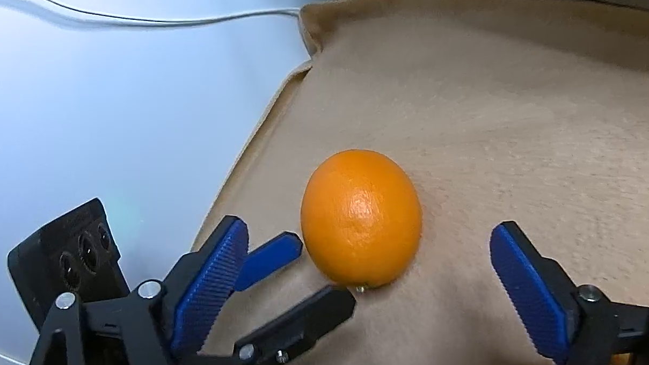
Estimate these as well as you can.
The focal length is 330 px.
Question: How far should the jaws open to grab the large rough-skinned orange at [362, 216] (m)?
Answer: 0.061

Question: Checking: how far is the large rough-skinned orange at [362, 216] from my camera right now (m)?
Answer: 0.148

